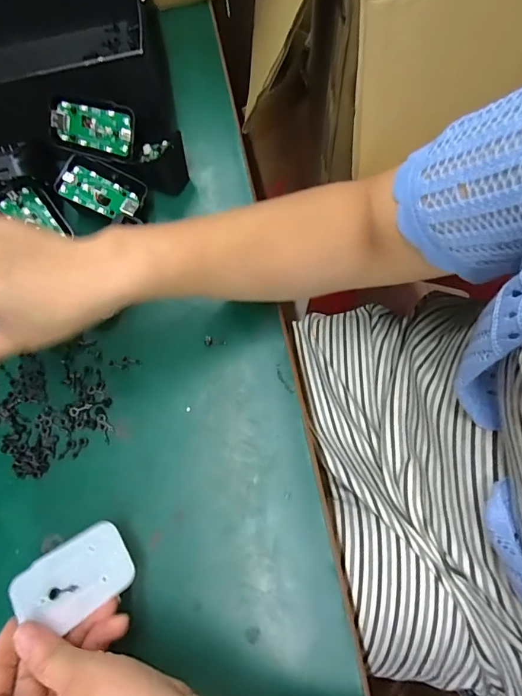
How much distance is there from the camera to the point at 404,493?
0.400 metres

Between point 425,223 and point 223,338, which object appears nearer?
point 425,223

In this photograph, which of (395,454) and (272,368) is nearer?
(272,368)

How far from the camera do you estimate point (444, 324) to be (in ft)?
1.467

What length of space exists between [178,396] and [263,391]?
66 mm

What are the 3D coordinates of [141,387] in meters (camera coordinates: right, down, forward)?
(-0.093, 0.031, 0.331)

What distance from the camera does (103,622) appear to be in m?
0.253

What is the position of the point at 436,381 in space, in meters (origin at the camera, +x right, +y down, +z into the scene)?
(0.160, 0.030, 0.389)

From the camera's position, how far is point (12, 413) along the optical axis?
0.330 metres

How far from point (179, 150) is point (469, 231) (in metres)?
0.258

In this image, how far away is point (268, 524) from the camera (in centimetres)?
29.4

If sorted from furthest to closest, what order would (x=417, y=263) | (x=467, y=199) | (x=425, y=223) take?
1. (x=417, y=263)
2. (x=425, y=223)
3. (x=467, y=199)

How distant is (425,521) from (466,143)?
0.989ft

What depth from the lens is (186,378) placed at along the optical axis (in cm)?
33.2

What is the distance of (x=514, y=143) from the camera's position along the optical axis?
0.684 feet

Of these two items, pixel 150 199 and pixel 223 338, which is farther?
pixel 150 199

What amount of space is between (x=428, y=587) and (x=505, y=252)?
281 millimetres

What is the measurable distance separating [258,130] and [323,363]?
0.449 metres

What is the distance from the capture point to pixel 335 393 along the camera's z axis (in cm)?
46.2

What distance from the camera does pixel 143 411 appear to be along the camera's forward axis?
325 millimetres

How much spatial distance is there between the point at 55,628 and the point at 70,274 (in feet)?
0.672

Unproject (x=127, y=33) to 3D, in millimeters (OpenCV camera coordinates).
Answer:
(-146, -345, 464)

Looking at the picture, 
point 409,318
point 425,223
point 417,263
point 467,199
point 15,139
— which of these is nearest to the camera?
point 467,199
